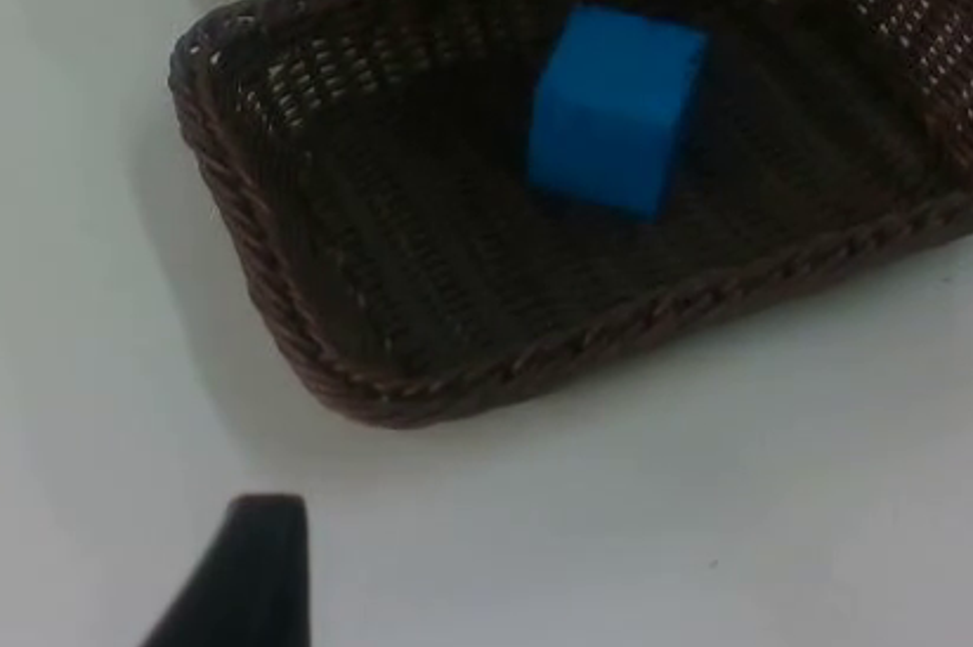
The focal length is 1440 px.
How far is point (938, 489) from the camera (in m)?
0.470
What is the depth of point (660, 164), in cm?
50.5
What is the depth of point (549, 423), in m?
0.492
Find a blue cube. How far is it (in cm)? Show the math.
Location: (619, 74)
Edge pixels: (585, 198), (636, 17)
Span in pixels = √((636 - 585)² + (198 - 17)²) = 188 px
True span ≈ 6.8 cm
Distance from the camera = focal length · true span / span in pixels = 1440 · 6.8 / 188 = 52.1 cm
